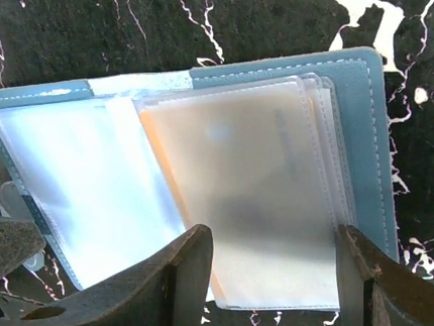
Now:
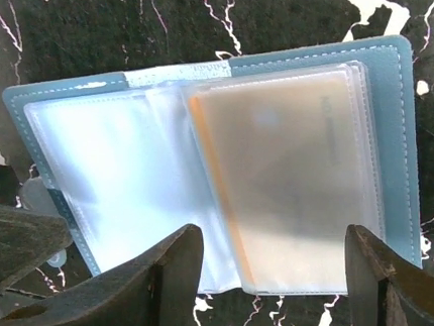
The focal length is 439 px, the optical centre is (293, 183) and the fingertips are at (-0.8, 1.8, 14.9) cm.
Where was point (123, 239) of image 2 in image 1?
[101, 248]
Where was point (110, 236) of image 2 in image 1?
[85, 243]
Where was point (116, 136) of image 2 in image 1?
[84, 144]
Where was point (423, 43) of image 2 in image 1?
[420, 47]
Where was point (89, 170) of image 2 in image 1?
[60, 175]
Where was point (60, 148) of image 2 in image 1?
[28, 154]
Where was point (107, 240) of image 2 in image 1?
[82, 247]
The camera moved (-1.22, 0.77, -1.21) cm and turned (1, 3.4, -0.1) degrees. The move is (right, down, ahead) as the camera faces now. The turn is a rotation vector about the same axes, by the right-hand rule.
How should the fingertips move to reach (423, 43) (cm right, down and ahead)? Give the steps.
In image 1: (420, 47)
Lens distortion: small
Without the rotation = (420, 47) rotated by (-1, -3.4, 0.1) degrees = (392, 58)
Disparity in x = 392 - 423 = -31 px
Pixels from centre = 392 - 293 = 99 px
Depth = (focal length * move right - pixels from centre * move ahead) / disparity = (439 * (-1.22) - 99 * (-1.21)) / (-31) = (-535.58 - (-119.79)) / (-31) = -415.79 / (-31) = 13.4 cm
Right of the camera = (x - centre x) * depth / focal length = (423 - 293) * 13.4 / 439 = 4.0 cm
Down from the camera = (y - centre y) * depth / focal length = (43 - 183) * 13.4 / 439 = -4.3 cm
Offset = (right, down, depth) - fingertips = (4.0, -4.3, 13.4) - (-0.8, 1.8, 14.9) = (4.8, -6.1, -1.5) cm
Between the fingers? no
